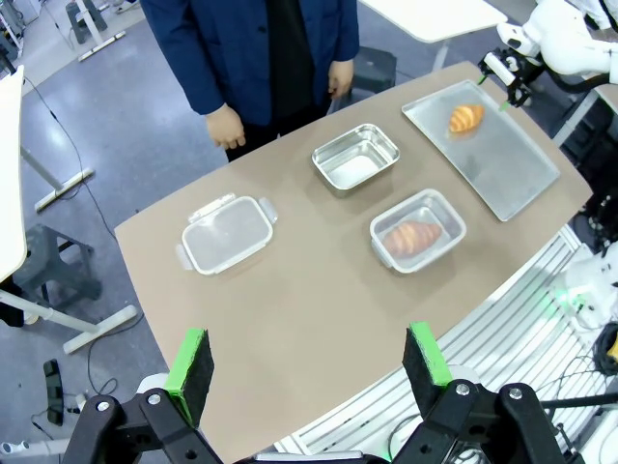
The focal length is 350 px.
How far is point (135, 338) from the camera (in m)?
1.536
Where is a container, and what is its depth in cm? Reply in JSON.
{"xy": [428, 207], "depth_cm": 75.8}
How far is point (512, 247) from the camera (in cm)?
73.4
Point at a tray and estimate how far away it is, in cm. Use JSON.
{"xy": [505, 166], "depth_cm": 82.5}
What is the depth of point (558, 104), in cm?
217.0
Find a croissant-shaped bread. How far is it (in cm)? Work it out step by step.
Pixel: (410, 237)
Edges: (405, 222), (420, 252)
Span in the image = √((420 − 405)² + (252 − 222)²) = 34 px
Physical span ≈ 7.2 cm
Depth = focal length × physical span / span in the image = 350 × 7.2 / 34 = 74.1 cm
